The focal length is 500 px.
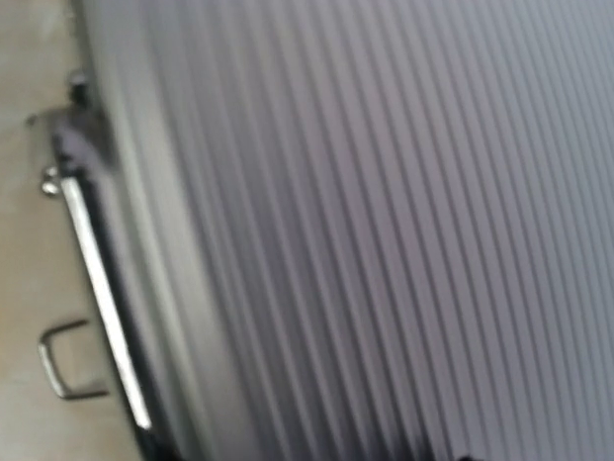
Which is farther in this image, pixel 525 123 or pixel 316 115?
pixel 525 123

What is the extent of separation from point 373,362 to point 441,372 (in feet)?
0.052

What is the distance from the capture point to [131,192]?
76 millimetres

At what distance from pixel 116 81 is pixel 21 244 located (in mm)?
68

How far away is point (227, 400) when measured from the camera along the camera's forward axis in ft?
0.258

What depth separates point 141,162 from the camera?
0.076 meters

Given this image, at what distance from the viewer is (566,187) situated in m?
0.114

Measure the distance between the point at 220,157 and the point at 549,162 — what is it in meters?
0.079

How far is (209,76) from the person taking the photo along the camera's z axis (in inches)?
3.19

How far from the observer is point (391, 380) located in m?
0.091

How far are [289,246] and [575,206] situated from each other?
7.6cm

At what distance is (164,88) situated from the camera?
78mm

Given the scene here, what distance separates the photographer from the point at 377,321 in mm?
89

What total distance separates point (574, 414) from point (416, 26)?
9.7cm

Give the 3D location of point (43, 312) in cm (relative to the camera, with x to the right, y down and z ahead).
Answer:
(-6.8, 2.1, 12.1)

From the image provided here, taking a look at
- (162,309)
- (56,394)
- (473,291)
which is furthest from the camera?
(56,394)

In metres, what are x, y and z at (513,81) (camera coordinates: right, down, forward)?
(0.048, -0.035, 0.110)

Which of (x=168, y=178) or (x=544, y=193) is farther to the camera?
(x=544, y=193)

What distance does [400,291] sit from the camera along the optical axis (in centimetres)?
9.2

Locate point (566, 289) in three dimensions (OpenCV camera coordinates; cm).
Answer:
(6.1, 1.4, 11.1)

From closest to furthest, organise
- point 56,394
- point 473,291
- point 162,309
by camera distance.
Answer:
point 162,309 → point 473,291 → point 56,394

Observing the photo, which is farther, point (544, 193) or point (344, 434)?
point (544, 193)

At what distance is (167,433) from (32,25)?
11.7 cm
